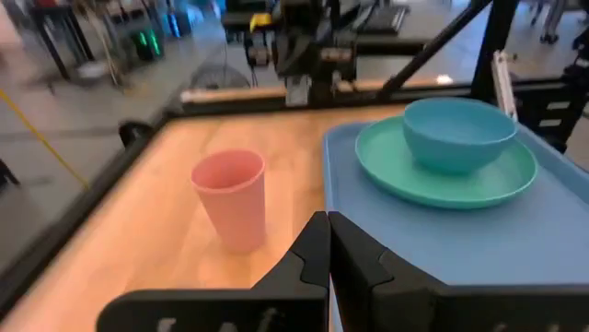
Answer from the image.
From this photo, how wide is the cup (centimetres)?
Approximately 6.8 cm

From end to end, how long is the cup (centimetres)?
Approximately 11.9 cm

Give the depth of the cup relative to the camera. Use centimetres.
Approximately 30.1 cm

